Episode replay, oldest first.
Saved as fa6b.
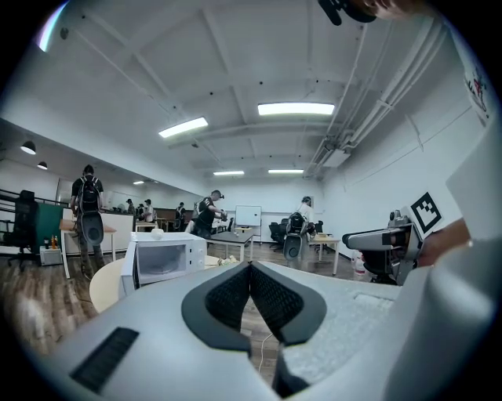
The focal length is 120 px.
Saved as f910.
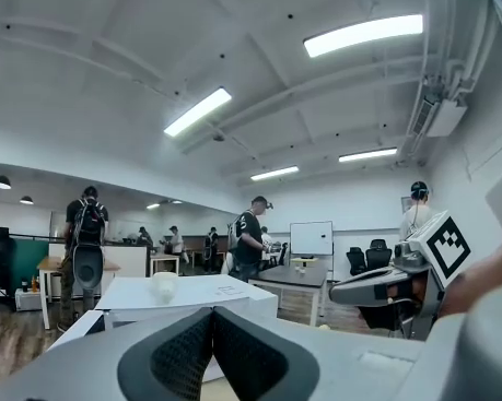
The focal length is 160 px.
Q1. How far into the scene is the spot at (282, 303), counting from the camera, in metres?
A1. Around 2.88 m.

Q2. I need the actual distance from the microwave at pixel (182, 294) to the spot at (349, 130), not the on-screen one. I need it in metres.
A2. Around 4.47 m.

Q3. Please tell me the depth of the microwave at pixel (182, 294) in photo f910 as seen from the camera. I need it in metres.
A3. Around 0.36 m.

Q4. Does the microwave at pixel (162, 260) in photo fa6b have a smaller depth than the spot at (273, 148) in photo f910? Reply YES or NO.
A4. YES.

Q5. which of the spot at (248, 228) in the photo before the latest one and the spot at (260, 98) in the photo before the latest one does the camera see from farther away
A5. The spot at (248, 228) in the photo before the latest one.

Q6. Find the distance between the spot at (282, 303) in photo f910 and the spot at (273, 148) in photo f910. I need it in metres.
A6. Around 3.68 m.

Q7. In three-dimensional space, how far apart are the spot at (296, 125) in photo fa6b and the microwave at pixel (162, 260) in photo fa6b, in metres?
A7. Around 3.72 m.

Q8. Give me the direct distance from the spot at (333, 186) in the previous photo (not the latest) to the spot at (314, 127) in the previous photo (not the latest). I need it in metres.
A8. Around 2.66 m.

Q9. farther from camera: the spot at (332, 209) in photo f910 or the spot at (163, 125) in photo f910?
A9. The spot at (332, 209) in photo f910.

